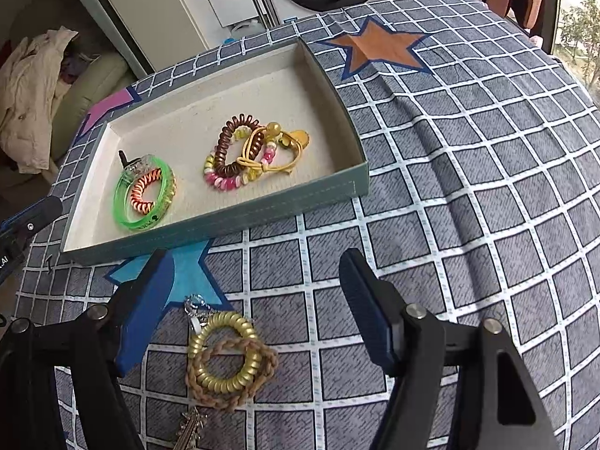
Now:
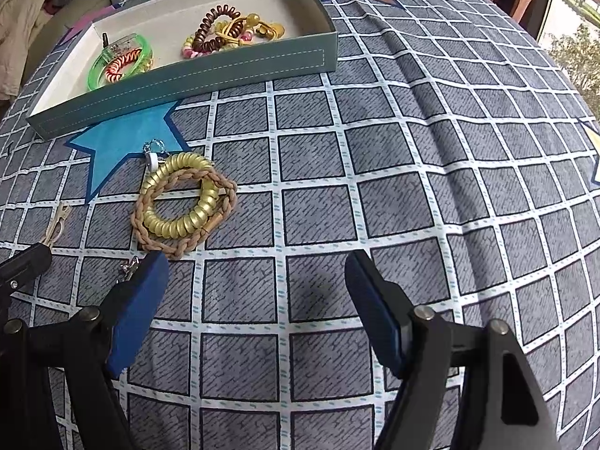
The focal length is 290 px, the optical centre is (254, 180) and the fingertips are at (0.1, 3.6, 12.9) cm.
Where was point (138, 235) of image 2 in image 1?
[193, 392]
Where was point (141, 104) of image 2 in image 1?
[173, 243]
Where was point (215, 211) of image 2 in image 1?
[260, 373]
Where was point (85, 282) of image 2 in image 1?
[152, 419]
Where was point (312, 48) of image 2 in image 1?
[342, 183]
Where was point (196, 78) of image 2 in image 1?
[226, 223]
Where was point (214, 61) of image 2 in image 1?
[244, 208]
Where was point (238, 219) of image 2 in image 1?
[281, 377]
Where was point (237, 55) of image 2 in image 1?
[266, 200]
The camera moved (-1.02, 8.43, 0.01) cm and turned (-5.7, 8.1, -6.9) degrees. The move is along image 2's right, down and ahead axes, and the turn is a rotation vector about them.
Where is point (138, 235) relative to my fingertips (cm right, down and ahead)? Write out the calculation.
Match in image 1: (193, 392)
Lens distortion: too large to triangulate
Depth by eye ~ 15.2 cm
Right of the camera ~ -6.6 cm
Down from the camera ~ 3.1 cm
Offset = (right, down, depth) - fingertips = (-6.6, 3.1, 15.2) - (0.1, 3.6, 12.9) = (-6.7, -0.5, 2.3) cm
Would the fingertips close on that exact spot? no
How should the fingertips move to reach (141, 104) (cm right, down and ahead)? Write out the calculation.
Match in image 1: (173, 243)
Lens distortion: too large to triangulate
Depth by eye ~ 22.2 cm
Right of the camera ~ -9.4 cm
Down from the camera ~ -6.3 cm
Offset = (right, down, depth) - fingertips = (-9.4, -6.3, 22.2) - (0.1, 3.6, 12.9) = (-9.5, -9.9, 9.3) cm
Would the fingertips close on that exact spot? no
